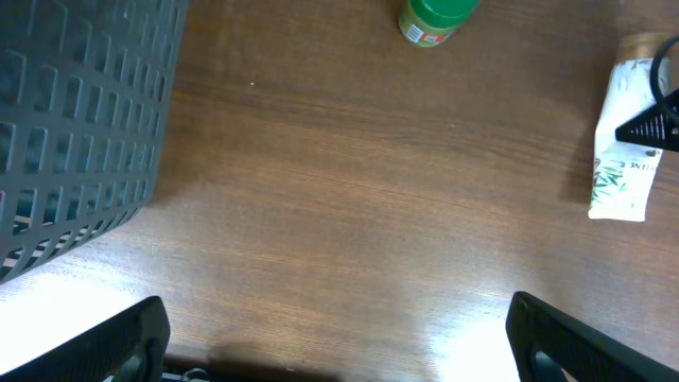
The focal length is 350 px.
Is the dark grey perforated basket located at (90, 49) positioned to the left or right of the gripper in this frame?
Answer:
left
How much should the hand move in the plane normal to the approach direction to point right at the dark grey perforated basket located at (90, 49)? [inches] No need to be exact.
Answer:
left: 7 inches, up: 2 inches
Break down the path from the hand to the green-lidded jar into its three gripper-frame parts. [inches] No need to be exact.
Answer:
right: 4 inches, up: 3 inches, forward: 12 inches
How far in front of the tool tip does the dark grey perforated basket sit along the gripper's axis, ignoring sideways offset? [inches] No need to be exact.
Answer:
7 inches
